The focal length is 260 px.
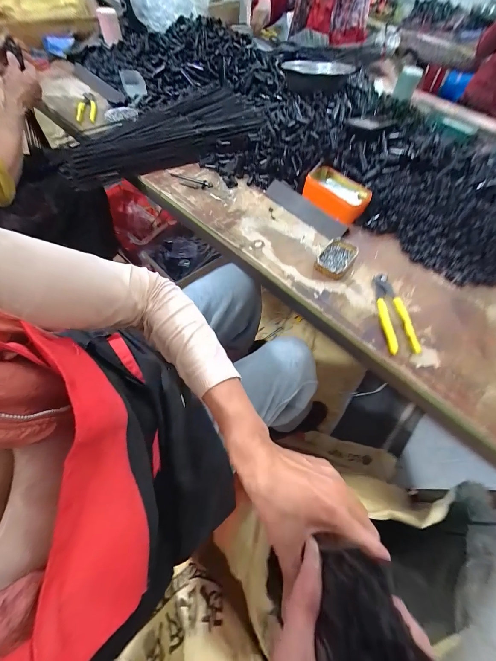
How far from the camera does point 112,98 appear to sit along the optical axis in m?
0.76

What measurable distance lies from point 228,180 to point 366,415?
1.03 m

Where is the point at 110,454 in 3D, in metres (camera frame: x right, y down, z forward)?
(-0.114, 0.103, 0.216)

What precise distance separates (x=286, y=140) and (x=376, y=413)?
1.03 metres

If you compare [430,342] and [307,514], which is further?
[430,342]

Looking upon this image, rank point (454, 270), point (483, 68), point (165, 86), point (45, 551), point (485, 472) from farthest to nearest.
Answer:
1. point (483, 68)
2. point (165, 86)
3. point (485, 472)
4. point (454, 270)
5. point (45, 551)

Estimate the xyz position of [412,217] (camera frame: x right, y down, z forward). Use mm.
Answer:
(352, -242, 554)

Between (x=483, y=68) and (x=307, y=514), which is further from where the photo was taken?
(x=483, y=68)

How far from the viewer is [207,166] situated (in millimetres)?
652

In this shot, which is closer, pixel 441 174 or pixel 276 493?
pixel 276 493

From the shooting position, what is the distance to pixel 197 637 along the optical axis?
0.56 m

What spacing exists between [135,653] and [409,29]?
119.66 inches

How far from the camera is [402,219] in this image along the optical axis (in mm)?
561

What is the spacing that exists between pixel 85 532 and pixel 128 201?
4.949 feet

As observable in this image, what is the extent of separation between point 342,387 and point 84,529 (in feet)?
3.62

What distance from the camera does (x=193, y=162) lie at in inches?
25.56

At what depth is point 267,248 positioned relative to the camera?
532 millimetres

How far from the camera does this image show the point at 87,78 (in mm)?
801

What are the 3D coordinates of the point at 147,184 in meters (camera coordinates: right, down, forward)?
(-0.239, -0.347, 0.619)

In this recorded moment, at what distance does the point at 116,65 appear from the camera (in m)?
0.87

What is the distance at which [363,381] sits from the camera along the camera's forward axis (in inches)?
45.11

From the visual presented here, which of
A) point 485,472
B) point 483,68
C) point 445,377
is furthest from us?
point 483,68

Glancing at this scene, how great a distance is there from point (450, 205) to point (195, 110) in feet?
2.27
